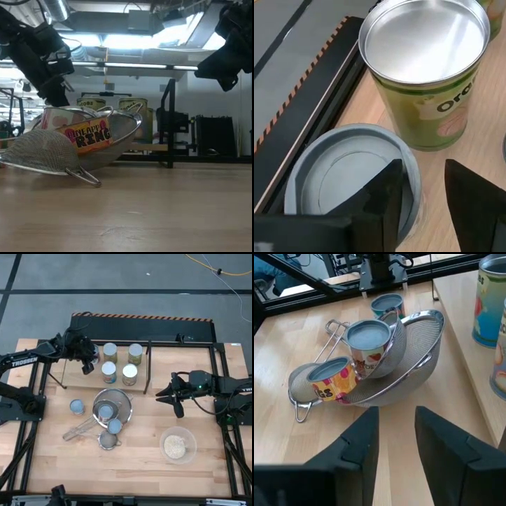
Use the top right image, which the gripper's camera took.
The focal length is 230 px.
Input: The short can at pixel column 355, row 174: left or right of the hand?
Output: Looks like left.
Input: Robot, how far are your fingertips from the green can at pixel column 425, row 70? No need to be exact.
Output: The fingertips are 0.05m from the green can at pixel column 425, row 70.
